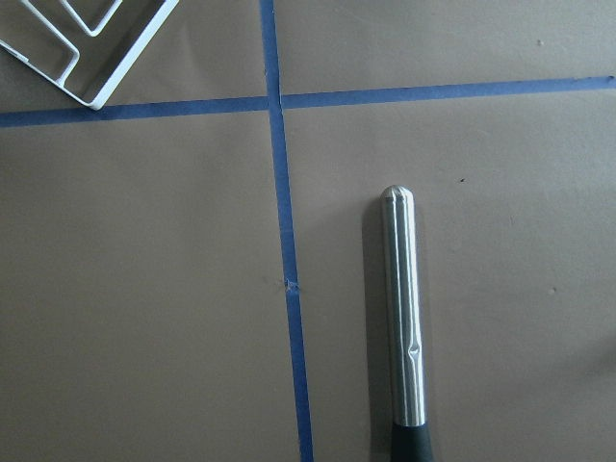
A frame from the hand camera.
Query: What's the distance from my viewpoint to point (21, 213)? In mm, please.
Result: 309
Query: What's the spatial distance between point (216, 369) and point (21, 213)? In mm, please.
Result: 174
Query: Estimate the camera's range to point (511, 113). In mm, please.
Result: 343
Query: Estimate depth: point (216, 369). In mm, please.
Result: 329
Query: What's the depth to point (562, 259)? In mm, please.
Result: 353
